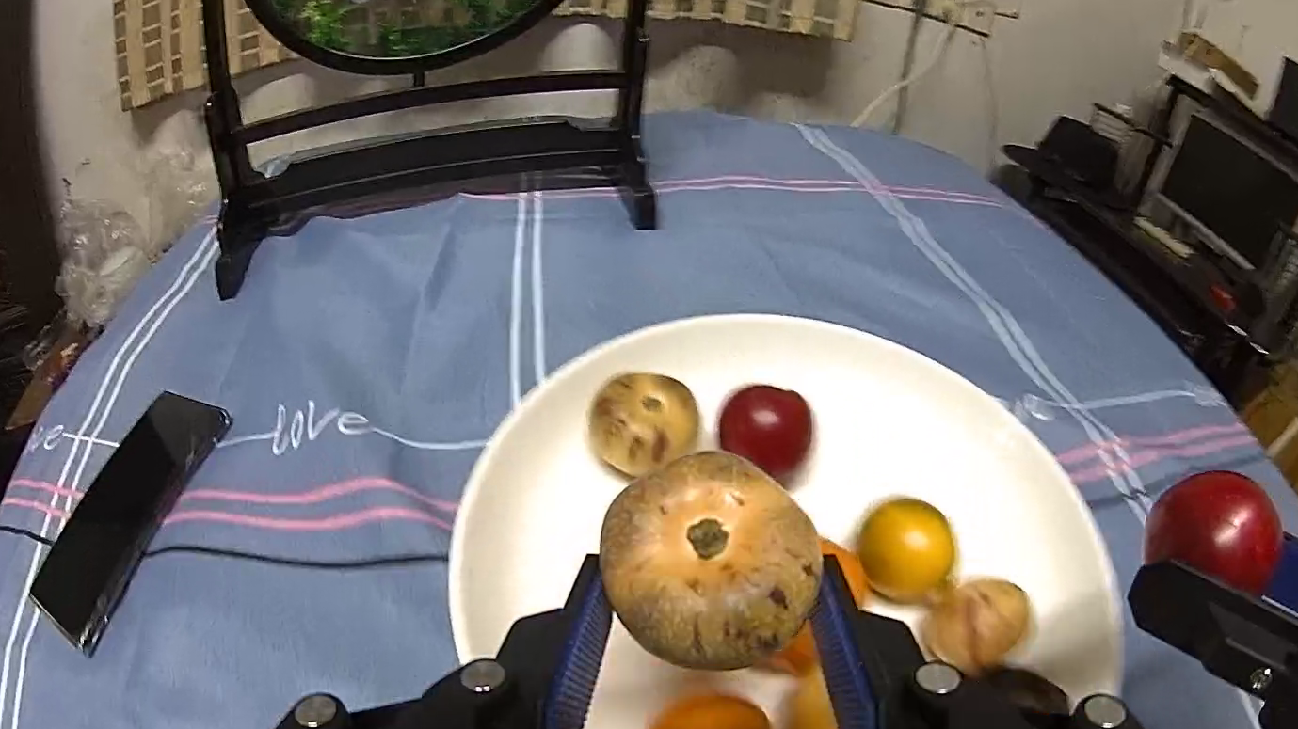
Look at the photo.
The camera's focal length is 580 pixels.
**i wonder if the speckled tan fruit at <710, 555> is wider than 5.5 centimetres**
Nope

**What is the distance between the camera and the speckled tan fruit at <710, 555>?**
10.2 centimetres

